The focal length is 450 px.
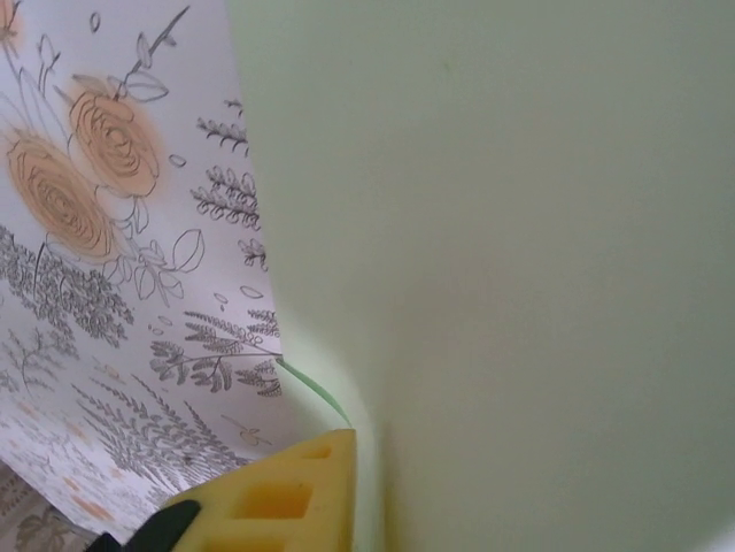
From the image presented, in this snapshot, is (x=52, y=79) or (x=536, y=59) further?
(x=52, y=79)

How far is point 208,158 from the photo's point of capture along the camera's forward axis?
0.097 metres

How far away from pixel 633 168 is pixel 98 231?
0.139m

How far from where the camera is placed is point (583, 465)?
3.73 inches

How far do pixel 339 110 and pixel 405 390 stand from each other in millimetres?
66

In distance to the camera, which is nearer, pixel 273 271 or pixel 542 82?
pixel 542 82

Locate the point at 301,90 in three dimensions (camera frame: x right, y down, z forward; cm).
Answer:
(-1.2, -3.3, 7.9)

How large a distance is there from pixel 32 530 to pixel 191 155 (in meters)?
0.711

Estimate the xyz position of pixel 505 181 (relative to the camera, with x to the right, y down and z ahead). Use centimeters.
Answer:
(2.2, -1.5, 7.2)

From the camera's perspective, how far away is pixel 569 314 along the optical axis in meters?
0.079

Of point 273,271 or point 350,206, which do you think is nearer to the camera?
point 350,206

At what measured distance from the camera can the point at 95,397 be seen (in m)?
0.226

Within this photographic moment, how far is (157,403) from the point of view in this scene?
19.3 cm

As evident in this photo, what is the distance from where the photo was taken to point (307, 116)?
81 mm

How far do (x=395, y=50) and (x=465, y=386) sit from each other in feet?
0.227

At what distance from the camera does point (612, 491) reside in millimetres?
95

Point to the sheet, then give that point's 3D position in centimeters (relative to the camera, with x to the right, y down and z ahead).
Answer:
[517, 288], at (2.7, 0.2, 8.2)

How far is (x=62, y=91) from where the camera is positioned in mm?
105
